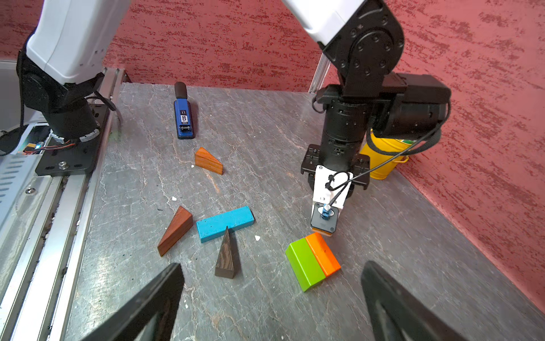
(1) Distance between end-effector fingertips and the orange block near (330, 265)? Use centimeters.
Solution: about 23.0 centimeters
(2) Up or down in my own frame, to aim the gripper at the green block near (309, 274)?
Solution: down
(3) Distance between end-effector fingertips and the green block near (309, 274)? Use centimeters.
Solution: about 20.9 centimeters
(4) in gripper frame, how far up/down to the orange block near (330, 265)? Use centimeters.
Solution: down: 16.4 centimeters
